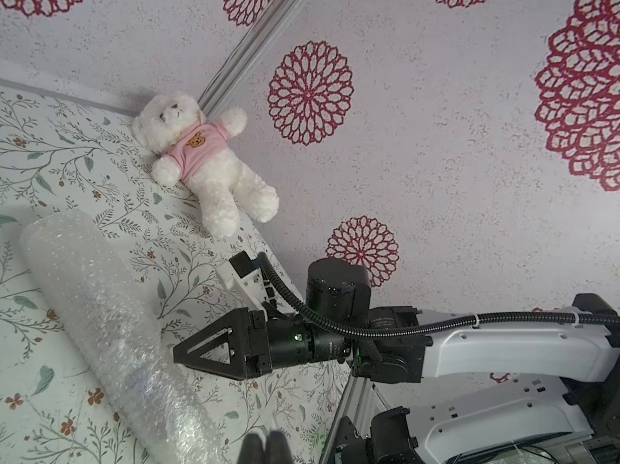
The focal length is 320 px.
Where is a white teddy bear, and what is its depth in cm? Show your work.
Pixel: (197, 159)
Endpoints: (176, 93), (235, 233)
Span in pixels = √((235 − 176)² + (233 − 93)²) = 152 px
Physical span ≈ 28.2 cm
Distance = focal length × physical span / span in pixels = 320 × 28.2 / 152 = 59.4 cm
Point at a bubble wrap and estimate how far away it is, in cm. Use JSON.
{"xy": [89, 286], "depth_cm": 33.0}
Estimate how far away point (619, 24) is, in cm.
52.6
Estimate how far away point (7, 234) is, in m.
0.342
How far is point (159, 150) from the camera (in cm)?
62.0
